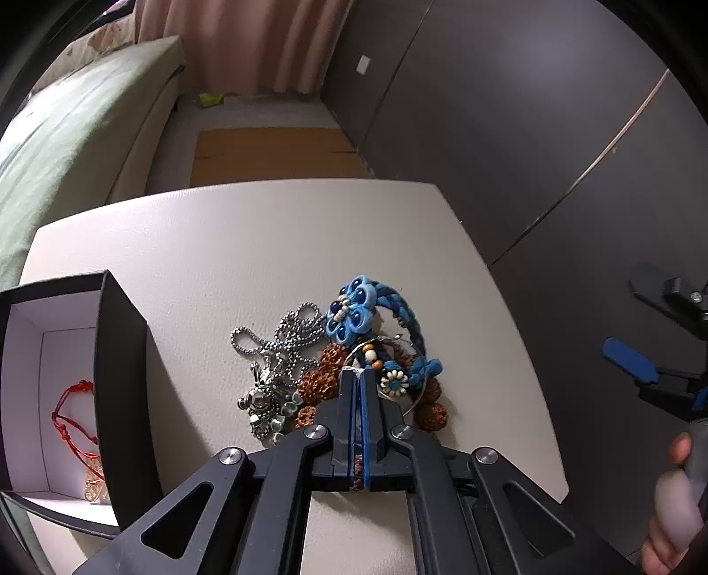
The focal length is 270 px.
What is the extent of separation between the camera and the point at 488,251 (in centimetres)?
60.0

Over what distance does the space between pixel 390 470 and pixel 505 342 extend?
187mm

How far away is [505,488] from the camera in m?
0.054

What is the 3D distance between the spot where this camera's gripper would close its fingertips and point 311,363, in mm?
35

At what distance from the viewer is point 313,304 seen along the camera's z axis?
0.173 m

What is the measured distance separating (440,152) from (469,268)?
23.52 inches

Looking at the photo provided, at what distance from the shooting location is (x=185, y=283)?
152 mm

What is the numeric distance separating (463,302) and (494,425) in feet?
0.340

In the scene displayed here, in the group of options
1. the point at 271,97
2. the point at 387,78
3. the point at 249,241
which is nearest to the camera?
the point at 249,241

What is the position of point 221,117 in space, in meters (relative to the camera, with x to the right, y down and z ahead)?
(-0.634, -0.896, 0.942)

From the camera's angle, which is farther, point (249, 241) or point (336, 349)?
point (249, 241)

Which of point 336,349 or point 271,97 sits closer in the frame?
point 336,349

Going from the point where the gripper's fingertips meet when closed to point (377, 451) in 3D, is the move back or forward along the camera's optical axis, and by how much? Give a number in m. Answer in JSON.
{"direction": "back", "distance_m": 0.056}

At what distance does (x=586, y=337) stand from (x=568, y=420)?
0.657 feet

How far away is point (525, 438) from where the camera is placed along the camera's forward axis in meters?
0.175

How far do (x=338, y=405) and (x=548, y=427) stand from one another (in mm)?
214

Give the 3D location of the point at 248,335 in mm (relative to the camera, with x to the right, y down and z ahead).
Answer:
(-64, 17, 153)

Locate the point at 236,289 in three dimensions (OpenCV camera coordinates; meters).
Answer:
(-0.076, -0.011, 0.162)

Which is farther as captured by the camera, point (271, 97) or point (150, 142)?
point (271, 97)

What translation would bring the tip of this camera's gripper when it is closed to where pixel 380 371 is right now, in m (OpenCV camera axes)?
(0.012, -0.003, 0.001)

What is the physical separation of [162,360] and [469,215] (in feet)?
2.278

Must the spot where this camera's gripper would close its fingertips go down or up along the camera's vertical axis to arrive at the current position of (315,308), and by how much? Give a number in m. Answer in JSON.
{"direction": "up", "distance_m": 0.034}

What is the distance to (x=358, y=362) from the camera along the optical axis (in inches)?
5.33

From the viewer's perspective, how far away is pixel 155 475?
0.309ft

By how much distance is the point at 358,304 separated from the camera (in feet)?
0.469

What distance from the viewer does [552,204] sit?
0.416 meters

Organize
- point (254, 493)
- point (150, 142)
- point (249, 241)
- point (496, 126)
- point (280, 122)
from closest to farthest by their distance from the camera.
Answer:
point (254, 493)
point (249, 241)
point (496, 126)
point (150, 142)
point (280, 122)
